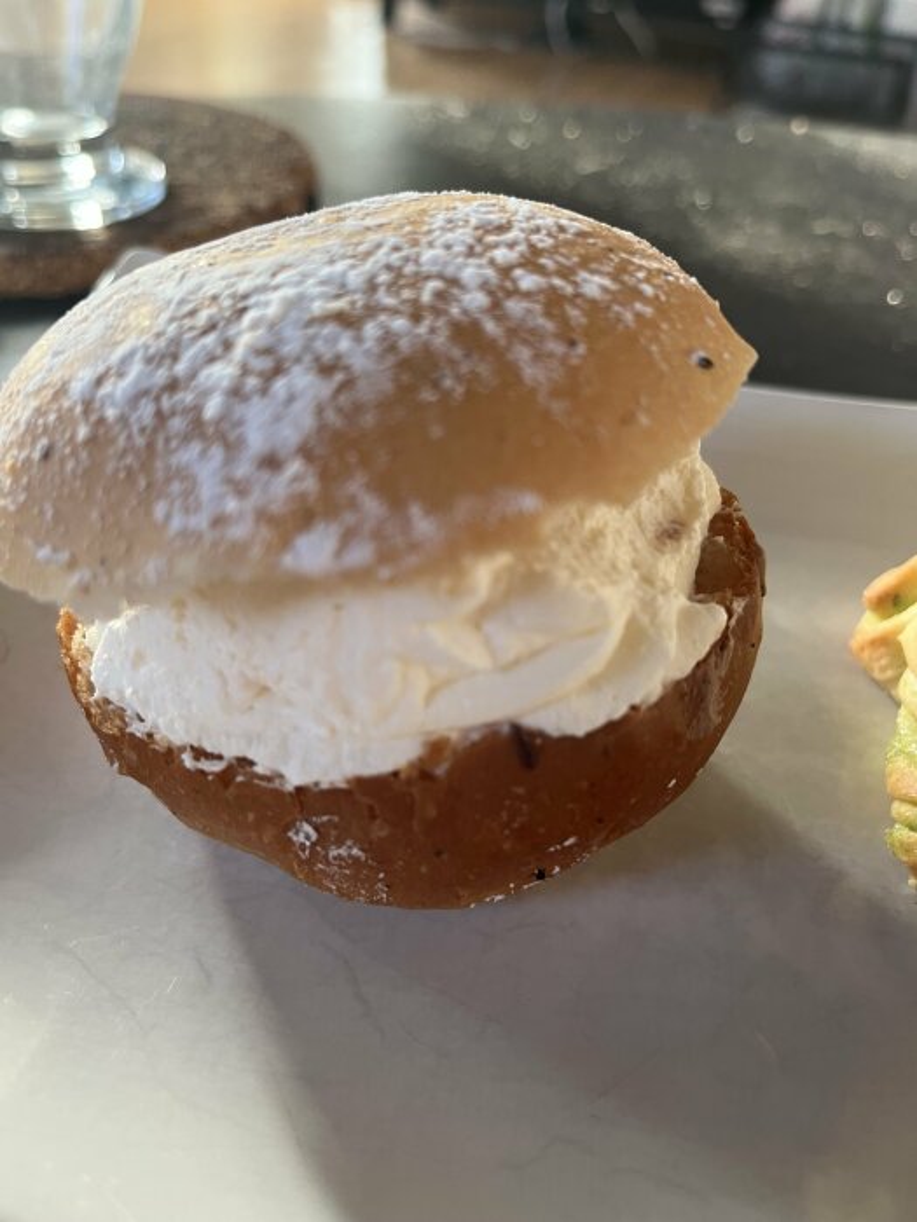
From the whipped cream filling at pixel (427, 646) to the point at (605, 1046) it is 5cm.
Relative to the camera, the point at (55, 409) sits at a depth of 22cm.
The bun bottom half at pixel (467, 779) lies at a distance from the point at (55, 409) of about 6cm.
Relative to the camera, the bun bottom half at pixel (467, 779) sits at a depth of 21cm.
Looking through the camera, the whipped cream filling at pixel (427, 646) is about 21cm away.
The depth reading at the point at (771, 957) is 23cm.
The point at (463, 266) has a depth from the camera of 22cm.
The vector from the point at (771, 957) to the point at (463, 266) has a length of 9cm.
